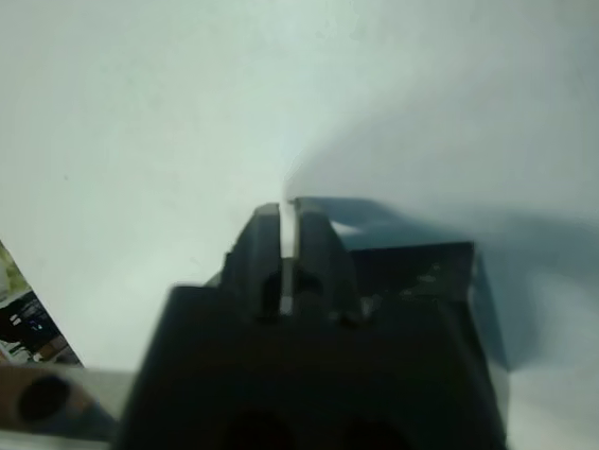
The estimated depth of the surface at (165, 29) from the camera is 4.5 inches.
The segment joining the surface at (147, 32) and the surface at (583, 179) has a length of 5.8 inches.
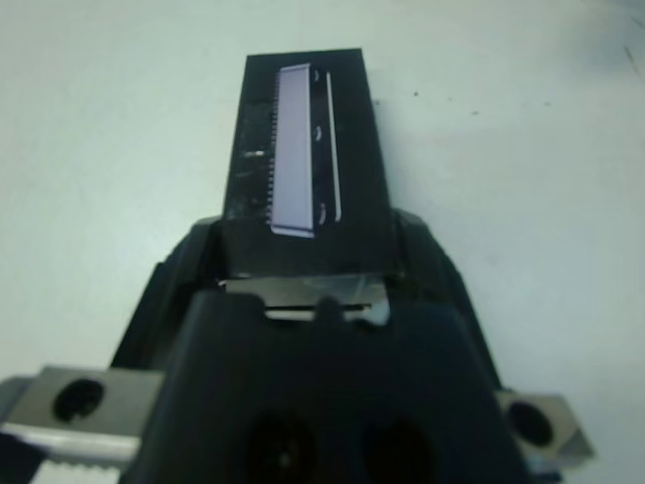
The estimated depth of the surface at (550, 174) from the camera is 5.9 inches.
The segment joining the surface at (330, 175) and the surface at (351, 386) has a length of 2.9 inches.
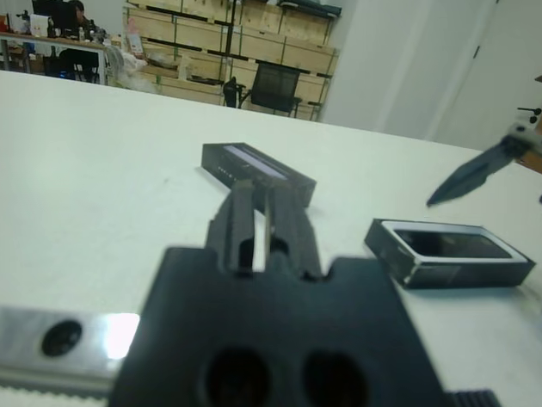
The estimated depth of the surface at (218, 40) from the camera is 95.3 inches.
The segment joining the surface at (523, 83) and the surface at (317, 26) has a length of 68.8 inches.
